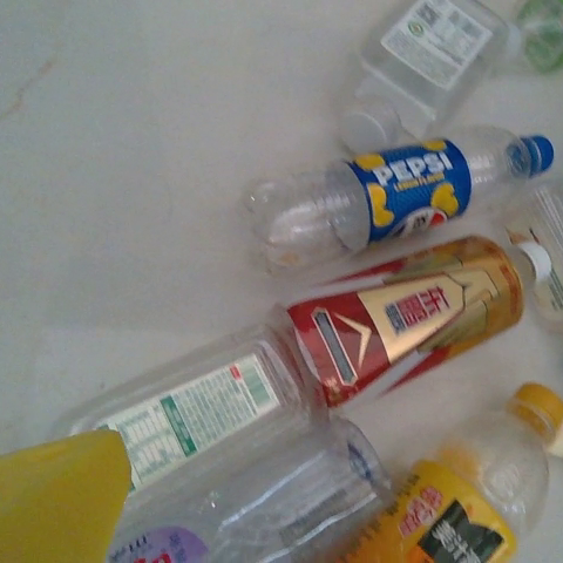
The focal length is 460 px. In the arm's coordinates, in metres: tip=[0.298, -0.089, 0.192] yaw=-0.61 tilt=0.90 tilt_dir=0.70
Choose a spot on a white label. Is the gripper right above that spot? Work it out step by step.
White label: pixel (176, 425)
Where the gripper would land: (269, 469)
Offset right in the picture: about -0.042 m
Offset up in the picture: about 0.017 m
Picture right, in the arm's axes = (cos(yaw), sin(yaw)) = (cos(-0.61), sin(-0.61)) = (0.820, -0.573)
Picture up, in the arm's axes = (-sin(yaw), cos(yaw)) = (0.573, 0.820)
Move = offset right * picture right + offset up * picture up = -0.042 * (0.820, -0.573) + 0.017 * (0.573, 0.820) = (-0.025, 0.038) m
Target = tip + move = (0.298, -0.089) + (-0.025, 0.038) = (0.273, -0.051) m
Length of the move = sqrt((-0.025)^2 + 0.038^2) = 0.045 m
Lined up (within 0.02 m)? 0.045 >= 0.02, so no
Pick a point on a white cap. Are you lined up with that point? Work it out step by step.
White cap: pixel (368, 122)
Where the gripper would land: (269, 469)
Offset right in the picture: about 0.051 m
Offset up in the picture: about 0.211 m
Picture right, in the arm's axes = (cos(yaw), sin(yaw)) = (cos(-0.61), sin(-0.61)) = (0.820, -0.573)
Picture up, in the arm's axes = (-sin(yaw), cos(yaw)) = (0.573, 0.820)
Move = offset right * picture right + offset up * picture up = 0.051 * (0.820, -0.573) + 0.211 * (0.573, 0.820) = (0.163, 0.144) m
Target = tip + move = (0.298, -0.089) + (0.163, 0.144) = (0.461, 0.055) m
Length of the move = sqrt(0.163^2 + 0.144^2) = 0.217 m
Lined up (within 0.02 m)? 0.217 >= 0.02, so no
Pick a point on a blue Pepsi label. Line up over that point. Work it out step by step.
Blue Pepsi label: pixel (418, 184)
Where the gripper would land: (269, 469)
Offset right in the picture: about 0.077 m
Offset up in the picture: about 0.157 m
Picture right, in the arm's axes = (cos(yaw), sin(yaw)) = (cos(-0.61), sin(-0.61)) = (0.820, -0.573)
Picture up, in the arm's axes = (-sin(yaw), cos(yaw)) = (0.573, 0.820)
Move = offset right * picture right + offset up * picture up = 0.077 * (0.820, -0.573) + 0.157 * (0.573, 0.820) = (0.153, 0.085) m
Target = tip + move = (0.298, -0.089) + (0.153, 0.085) = (0.451, -0.004) m
Length of the move = sqrt(0.153^2 + 0.085^2) = 0.175 m
Lined up before the move (within 0.02 m)? 0.175 >= 0.02, so no
